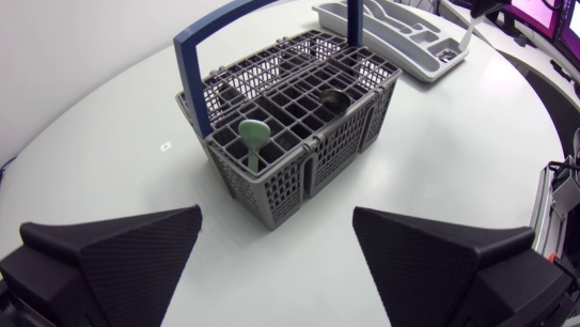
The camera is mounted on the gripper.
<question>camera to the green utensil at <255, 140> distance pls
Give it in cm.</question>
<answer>18.1 cm</answer>
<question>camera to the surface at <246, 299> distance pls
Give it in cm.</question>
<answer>22.5 cm</answer>
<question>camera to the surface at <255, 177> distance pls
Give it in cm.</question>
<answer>17.2 cm</answer>
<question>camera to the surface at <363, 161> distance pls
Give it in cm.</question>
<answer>32.1 cm</answer>
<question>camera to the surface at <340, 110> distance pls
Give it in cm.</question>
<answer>20.5 cm</answer>
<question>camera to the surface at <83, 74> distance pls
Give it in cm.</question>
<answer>43.8 cm</answer>
